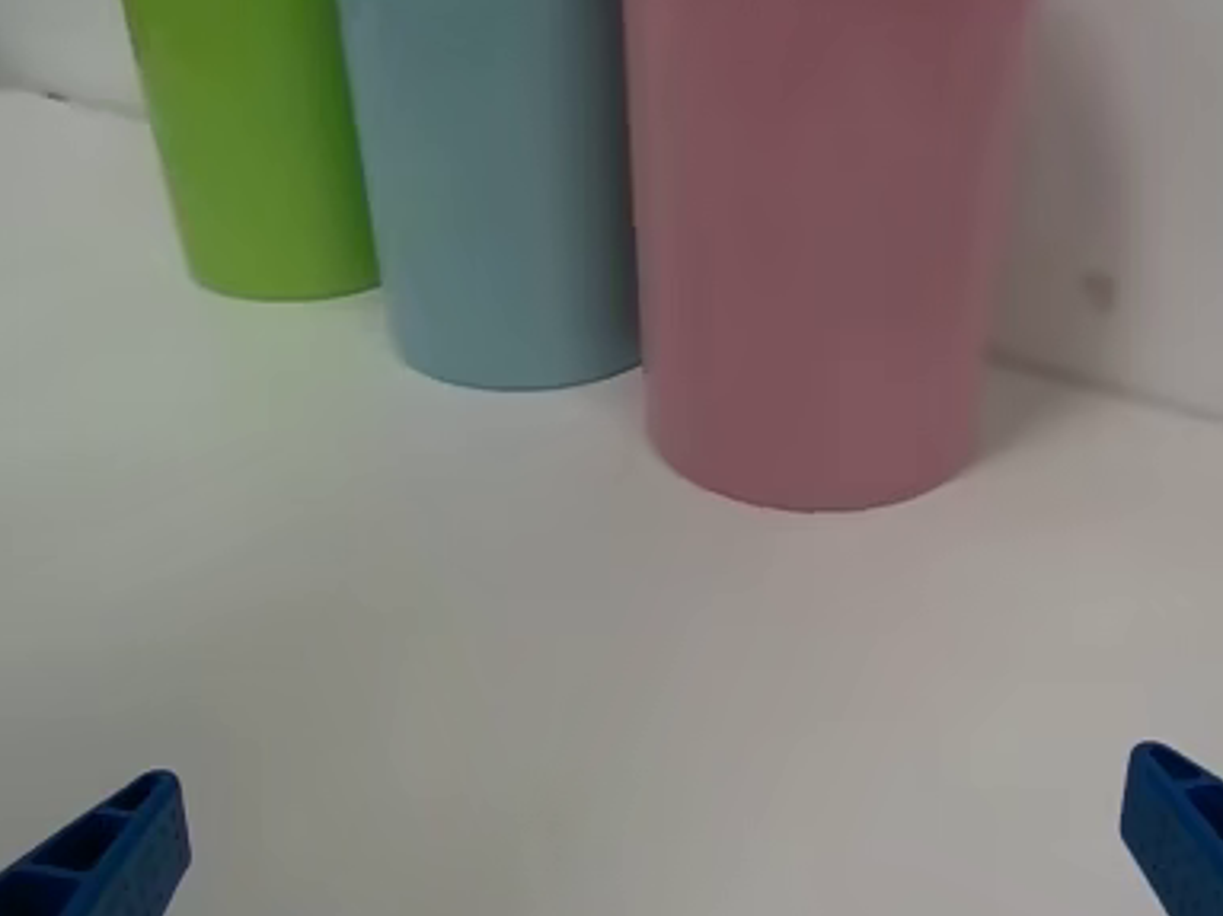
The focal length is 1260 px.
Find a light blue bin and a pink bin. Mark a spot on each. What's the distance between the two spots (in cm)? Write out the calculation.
Light blue bin: at (483, 43), depth ≈ 51.8 cm
Pink bin: at (822, 129), depth ≈ 43.5 cm
Gap across the image ≈ 14.0 cm
Depth gap = 51.8 - 43.5 = 8.3 cm
Straight-line distance = sqrt(gap across the image^2 + depth gap^2) = sqrt(14.0^2 + 8.3^2) = 16.3 cm
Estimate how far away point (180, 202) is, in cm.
69.0
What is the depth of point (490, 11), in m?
0.51
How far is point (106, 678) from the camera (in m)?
0.44
